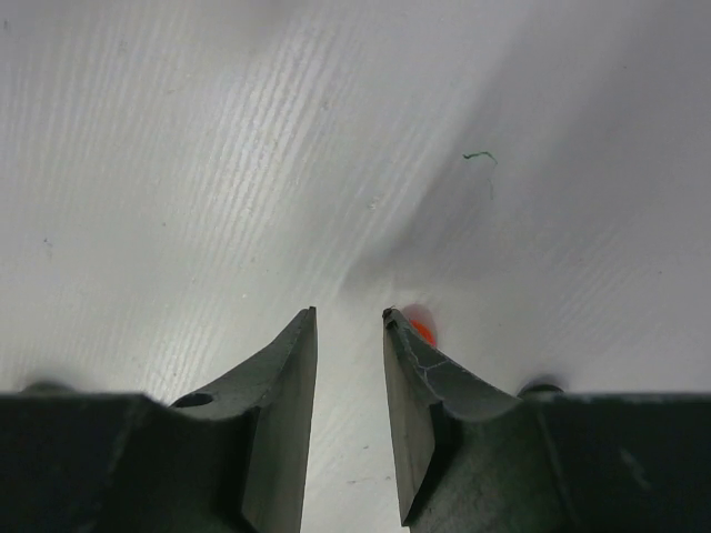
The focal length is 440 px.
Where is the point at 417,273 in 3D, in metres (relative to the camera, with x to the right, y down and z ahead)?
(0.023, 0.002, 0.159)

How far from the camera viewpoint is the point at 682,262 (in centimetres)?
14.1

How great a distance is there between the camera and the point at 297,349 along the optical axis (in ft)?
0.35

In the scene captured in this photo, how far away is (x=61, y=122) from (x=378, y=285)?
0.13m

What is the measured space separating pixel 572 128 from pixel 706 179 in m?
0.04

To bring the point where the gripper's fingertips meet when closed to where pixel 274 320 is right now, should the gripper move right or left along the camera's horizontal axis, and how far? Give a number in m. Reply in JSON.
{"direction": "left", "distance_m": 0.031}

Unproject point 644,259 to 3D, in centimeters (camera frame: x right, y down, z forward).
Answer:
(9.6, -0.3, 14.3)

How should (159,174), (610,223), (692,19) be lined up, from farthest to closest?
(159,174) → (610,223) → (692,19)

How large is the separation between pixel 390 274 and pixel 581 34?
3.70 inches

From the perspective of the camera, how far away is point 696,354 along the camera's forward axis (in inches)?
6.02

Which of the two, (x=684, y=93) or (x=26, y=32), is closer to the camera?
(x=684, y=93)

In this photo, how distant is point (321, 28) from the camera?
132 mm

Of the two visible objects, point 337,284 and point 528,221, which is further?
point 337,284

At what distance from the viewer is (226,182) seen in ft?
0.52

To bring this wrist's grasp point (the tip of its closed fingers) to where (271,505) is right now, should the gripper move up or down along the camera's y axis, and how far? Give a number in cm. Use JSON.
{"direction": "down", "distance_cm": 2.4}

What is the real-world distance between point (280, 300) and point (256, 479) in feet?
0.38

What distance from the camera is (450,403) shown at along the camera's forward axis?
7.1 cm

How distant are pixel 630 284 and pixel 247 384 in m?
0.13

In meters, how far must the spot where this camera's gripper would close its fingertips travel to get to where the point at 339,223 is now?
0.03

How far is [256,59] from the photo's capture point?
0.14 meters

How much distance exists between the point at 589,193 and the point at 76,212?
0.19 metres

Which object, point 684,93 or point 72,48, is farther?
point 72,48

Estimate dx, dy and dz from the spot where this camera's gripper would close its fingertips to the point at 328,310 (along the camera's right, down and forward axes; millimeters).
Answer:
(-9, 0, 22)

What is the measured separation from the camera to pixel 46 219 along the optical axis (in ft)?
0.58

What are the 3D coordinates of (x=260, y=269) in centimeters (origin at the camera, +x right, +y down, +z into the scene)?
(-3.7, 0.1, 17.0)

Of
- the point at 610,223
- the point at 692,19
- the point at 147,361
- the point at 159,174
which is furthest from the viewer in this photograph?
the point at 147,361

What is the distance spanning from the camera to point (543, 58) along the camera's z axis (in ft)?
0.41
